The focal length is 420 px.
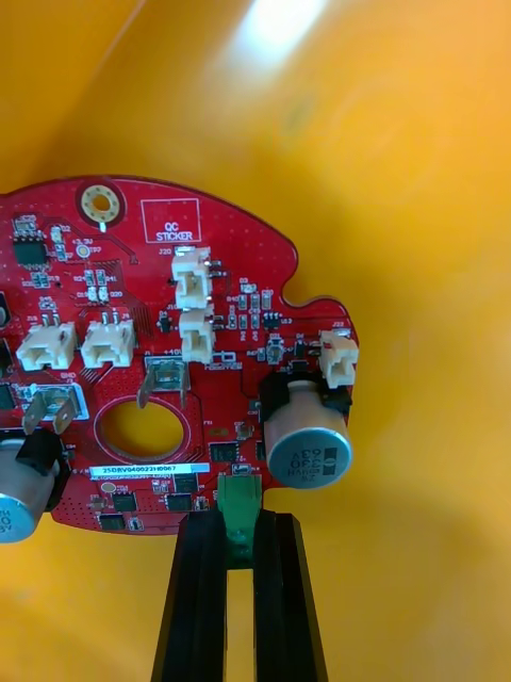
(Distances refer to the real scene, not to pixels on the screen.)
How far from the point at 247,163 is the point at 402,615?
137mm

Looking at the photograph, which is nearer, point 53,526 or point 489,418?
point 489,418

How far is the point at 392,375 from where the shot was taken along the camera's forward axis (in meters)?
0.095

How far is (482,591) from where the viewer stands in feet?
0.395

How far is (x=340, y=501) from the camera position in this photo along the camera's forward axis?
0.362 ft

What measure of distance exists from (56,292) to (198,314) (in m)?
0.027

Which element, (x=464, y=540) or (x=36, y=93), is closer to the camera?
(x=36, y=93)

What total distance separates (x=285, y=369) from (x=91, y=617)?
0.115m

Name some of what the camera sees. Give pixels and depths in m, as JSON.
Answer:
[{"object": "round red circuit board", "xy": [160, 353], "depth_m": 0.085}]

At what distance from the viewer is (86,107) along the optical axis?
0.077 metres

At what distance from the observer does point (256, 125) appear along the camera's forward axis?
77mm

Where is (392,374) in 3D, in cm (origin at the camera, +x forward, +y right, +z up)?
(9.5, 3.3, -1.0)

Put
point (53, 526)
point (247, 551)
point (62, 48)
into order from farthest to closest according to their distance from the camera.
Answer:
point (53, 526) > point (247, 551) > point (62, 48)

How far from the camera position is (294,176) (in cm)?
8.0

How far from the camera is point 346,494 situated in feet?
0.358

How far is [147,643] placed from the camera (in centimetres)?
13.9

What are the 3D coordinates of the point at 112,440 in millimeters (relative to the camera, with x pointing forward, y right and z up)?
(97, -31, -26)

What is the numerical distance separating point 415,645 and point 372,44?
16.5cm
